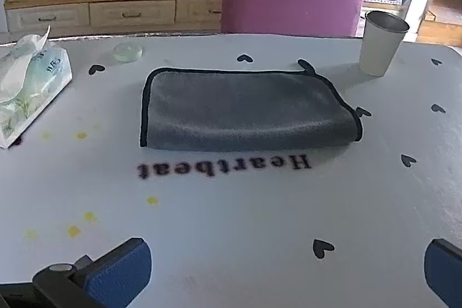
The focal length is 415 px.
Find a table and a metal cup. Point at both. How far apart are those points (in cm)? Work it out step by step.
Table: at (456, 185), depth ≈ 56.7 cm
Metal cup: at (382, 44), depth ≈ 70.7 cm
Offset in the image plane ≈ 25.0 cm
Depth offset = 70.7 − 56.7 = 14.0 cm
Distance = √(offset in the image plane² + depth offset²) = √(25.0² + 14.0²) = 28.7 cm
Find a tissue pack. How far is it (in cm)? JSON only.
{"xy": [14, 96], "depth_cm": 45.3}
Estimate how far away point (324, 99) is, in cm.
64.1
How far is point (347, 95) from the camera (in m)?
0.692
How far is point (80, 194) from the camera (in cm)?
43.9
